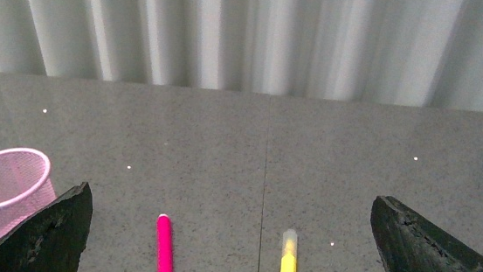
- A crop window is centered on the cup @ column 1, row 189. To re-center it on the pink pen @ column 164, row 224, which way should it slide, left or right?
(A) right
(B) left
- (A)
- Is the cup @ column 1, row 189 the wrong answer to 'which is more to the right in this image, the cup @ column 1, row 189 or the pink pen @ column 164, row 224?'
(A) no
(B) yes
- (B)
